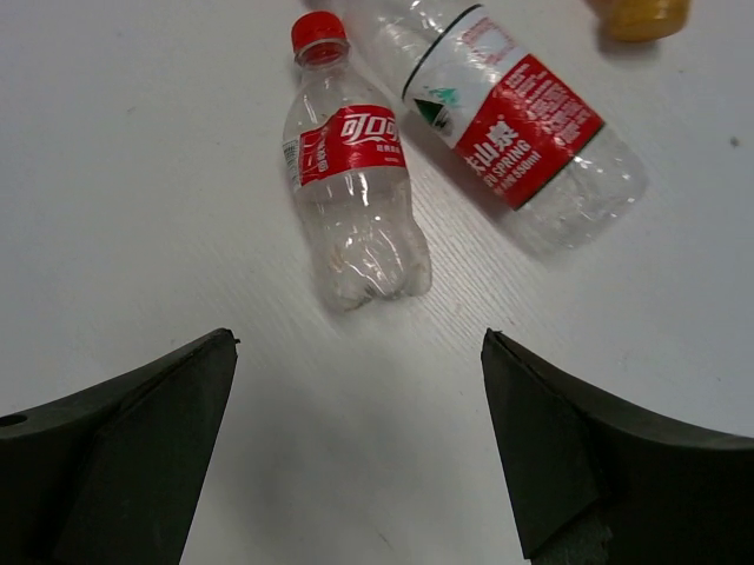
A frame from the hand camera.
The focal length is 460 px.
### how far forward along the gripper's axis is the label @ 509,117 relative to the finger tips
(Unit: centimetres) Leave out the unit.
12.8

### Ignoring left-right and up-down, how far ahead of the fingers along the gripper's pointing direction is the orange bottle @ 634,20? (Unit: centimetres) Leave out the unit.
20.3

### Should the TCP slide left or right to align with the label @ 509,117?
right

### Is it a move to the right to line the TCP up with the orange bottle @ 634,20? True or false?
true

